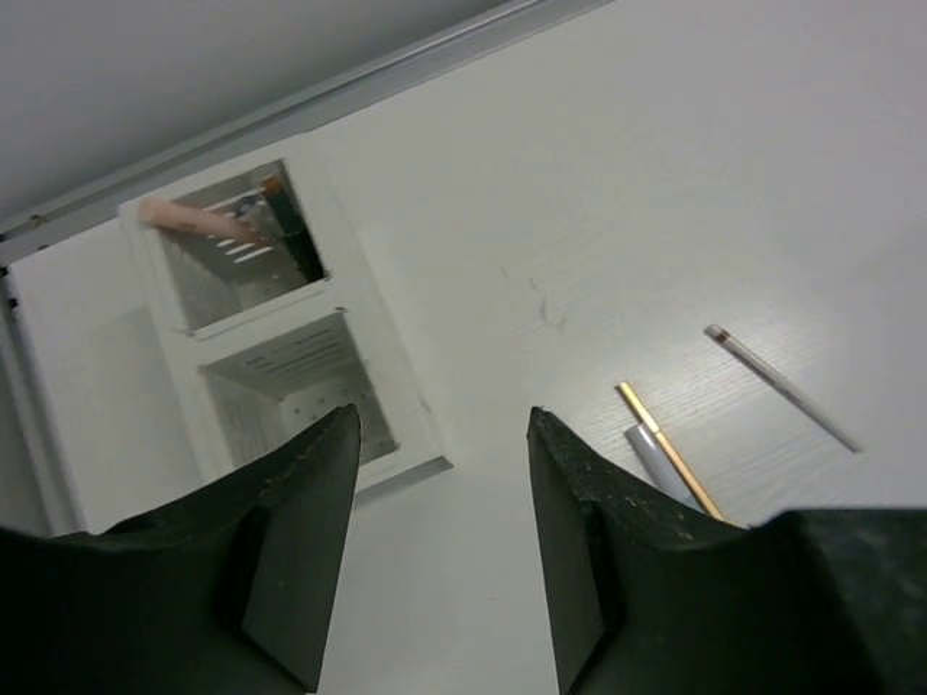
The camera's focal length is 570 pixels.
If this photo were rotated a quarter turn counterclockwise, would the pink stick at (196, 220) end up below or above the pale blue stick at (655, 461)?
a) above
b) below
b

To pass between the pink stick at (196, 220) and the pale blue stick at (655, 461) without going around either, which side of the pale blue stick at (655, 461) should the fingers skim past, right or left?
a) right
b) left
b

